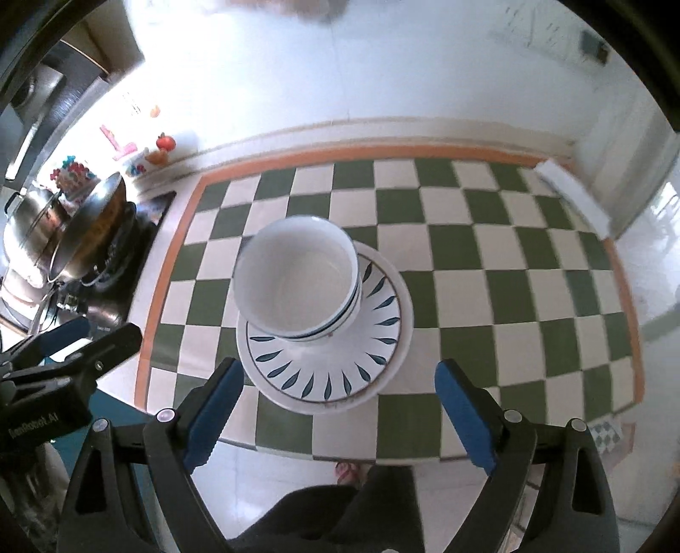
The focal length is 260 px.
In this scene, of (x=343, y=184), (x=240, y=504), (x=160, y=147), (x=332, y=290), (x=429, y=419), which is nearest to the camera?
(x=332, y=290)

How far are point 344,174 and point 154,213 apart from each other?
0.480 m

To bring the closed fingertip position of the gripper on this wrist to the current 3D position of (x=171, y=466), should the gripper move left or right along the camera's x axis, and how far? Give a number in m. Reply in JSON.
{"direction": "left", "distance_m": 0.046}

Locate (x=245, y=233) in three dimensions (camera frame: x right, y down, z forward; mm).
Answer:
(-160, -94, 425)

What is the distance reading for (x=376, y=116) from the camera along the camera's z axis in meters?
0.439

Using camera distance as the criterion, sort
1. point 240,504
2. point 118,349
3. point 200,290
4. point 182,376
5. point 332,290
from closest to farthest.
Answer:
point 118,349, point 332,290, point 182,376, point 200,290, point 240,504

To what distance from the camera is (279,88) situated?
38.2cm

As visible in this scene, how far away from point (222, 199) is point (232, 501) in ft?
4.306

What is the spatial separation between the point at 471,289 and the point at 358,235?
18.0cm

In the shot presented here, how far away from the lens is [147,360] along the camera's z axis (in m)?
0.353

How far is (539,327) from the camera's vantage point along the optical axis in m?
0.277

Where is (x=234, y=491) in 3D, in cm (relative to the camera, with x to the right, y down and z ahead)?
(-49.7, 97.2, 90.5)

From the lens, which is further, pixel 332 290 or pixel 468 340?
pixel 468 340

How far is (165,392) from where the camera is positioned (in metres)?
0.325

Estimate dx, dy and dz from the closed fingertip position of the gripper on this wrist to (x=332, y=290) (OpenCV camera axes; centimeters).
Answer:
(-0.6, -3.5, 10.2)

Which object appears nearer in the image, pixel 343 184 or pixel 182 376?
pixel 182 376

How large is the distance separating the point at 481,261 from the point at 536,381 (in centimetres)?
18.6

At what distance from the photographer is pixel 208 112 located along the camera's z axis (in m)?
0.416

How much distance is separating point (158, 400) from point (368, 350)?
34.3 centimetres

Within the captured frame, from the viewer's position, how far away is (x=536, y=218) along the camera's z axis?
1.130 ft

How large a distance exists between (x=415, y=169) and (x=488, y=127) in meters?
0.218

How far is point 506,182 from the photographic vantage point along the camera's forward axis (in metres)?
0.385

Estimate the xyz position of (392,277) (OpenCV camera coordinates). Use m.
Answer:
(0.061, -0.013, 0.289)

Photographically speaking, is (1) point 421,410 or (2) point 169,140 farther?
(2) point 169,140

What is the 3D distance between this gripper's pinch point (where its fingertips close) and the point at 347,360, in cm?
16.2

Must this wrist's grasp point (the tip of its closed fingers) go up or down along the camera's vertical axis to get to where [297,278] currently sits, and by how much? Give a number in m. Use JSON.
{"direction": "up", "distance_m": 0.046}

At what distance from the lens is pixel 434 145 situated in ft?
1.473
